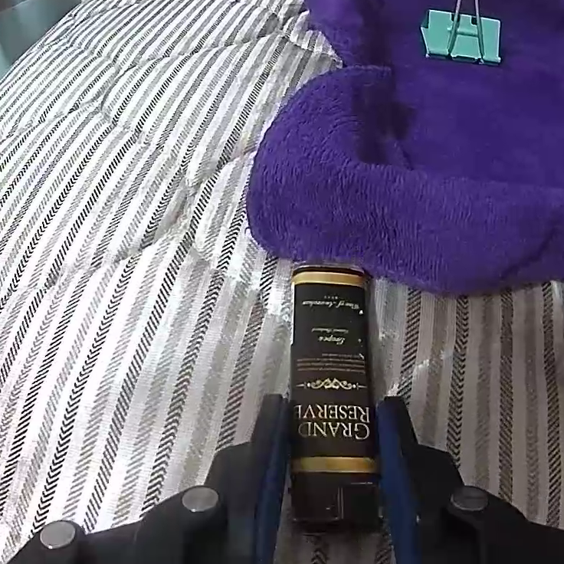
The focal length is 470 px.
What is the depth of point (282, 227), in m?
0.14
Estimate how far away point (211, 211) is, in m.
0.17
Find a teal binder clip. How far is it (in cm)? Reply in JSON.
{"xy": [455, 37], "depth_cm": 21.6}
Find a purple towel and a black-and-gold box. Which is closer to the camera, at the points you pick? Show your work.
Purple towel: at (558, 161), depth ~ 18.4 cm
Black-and-gold box: at (332, 382), depth ~ 12.1 cm
Depths: 12.1 < 18.4
Answer: black-and-gold box
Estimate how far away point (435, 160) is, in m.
0.18
